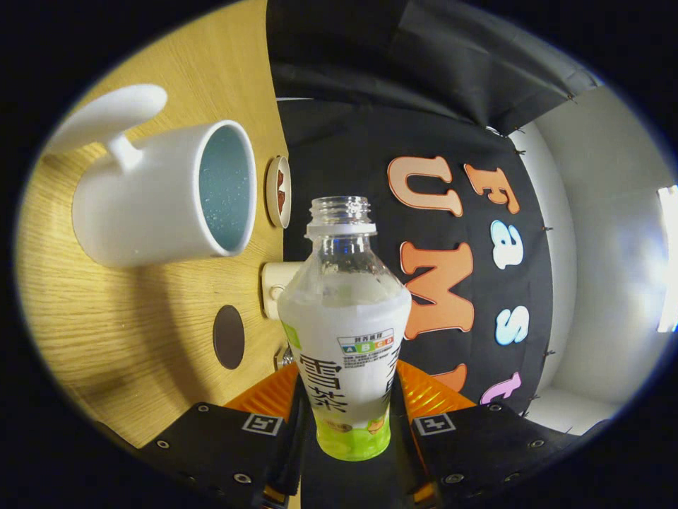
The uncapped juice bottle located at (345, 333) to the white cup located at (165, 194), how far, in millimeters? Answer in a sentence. The direct distance between the uncapped juice bottle located at (345, 333) and the white cup located at (165, 194) works out to 85 mm.
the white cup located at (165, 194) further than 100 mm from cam No.
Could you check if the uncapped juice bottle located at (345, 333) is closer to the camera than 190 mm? Yes.
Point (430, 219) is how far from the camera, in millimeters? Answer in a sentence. Point (430, 219) lies at roughly 754 mm from the camera.
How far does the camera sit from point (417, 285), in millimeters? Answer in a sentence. Point (417, 285) is at a depth of 687 mm.
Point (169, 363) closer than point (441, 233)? Yes.
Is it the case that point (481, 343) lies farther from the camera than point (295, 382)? Yes.
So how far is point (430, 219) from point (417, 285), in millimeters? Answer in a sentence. The direct distance between point (430, 219) and point (417, 285) works out to 272 mm.
